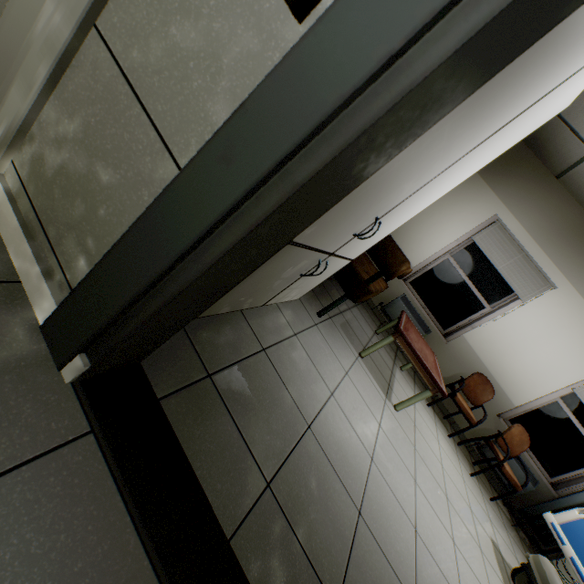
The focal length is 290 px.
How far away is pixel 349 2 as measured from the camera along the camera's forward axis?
480 mm

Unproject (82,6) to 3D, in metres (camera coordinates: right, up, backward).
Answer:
(-0.51, 0.70, -0.72)

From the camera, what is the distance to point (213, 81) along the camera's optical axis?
2.02 feet

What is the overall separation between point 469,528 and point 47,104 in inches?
162

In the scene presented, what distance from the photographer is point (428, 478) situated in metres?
2.66

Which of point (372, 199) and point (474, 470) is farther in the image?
point (474, 470)

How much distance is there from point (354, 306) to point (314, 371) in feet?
8.06

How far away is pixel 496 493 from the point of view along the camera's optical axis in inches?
187

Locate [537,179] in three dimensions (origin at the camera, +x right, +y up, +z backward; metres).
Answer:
(3.67, 1.69, -4.38)

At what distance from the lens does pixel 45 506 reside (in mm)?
654

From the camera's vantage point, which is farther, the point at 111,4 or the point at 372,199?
the point at 372,199

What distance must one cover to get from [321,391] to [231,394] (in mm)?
867

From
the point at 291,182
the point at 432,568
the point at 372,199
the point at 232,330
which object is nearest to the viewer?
the point at 291,182

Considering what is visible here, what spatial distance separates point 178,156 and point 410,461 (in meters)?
2.90

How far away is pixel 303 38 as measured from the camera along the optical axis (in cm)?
51

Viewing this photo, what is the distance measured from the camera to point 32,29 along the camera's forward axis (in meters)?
0.80

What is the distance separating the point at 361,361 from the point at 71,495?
8.93ft

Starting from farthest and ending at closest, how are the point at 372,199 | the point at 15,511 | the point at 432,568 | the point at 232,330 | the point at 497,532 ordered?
the point at 497,532
the point at 432,568
the point at 232,330
the point at 372,199
the point at 15,511

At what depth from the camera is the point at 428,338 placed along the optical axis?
5043 mm

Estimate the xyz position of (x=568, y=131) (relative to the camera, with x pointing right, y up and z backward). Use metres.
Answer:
(3.32, 1.93, -3.51)

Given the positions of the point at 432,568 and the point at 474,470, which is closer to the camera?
the point at 432,568

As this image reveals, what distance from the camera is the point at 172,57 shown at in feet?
2.15

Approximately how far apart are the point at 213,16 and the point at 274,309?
170 centimetres
